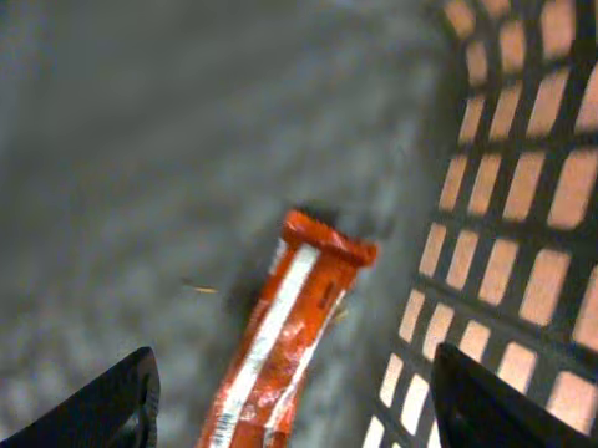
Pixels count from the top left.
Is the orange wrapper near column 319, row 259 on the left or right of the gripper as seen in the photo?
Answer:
right
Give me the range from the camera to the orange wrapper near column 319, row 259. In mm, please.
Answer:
216 mm
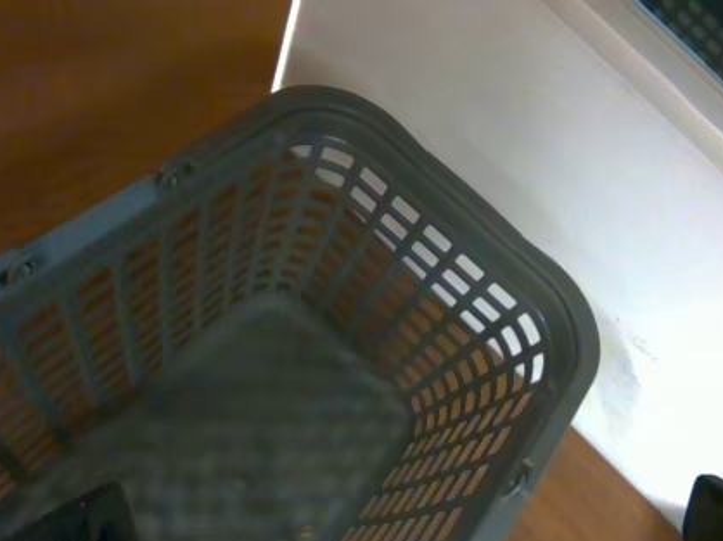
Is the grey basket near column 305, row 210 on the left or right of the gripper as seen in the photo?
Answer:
left
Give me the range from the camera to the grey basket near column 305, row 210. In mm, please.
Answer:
508 mm
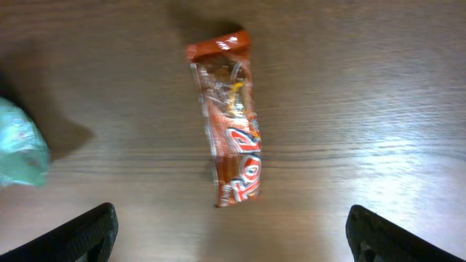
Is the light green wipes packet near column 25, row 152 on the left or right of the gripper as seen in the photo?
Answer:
left
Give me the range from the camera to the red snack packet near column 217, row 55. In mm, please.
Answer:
172 mm
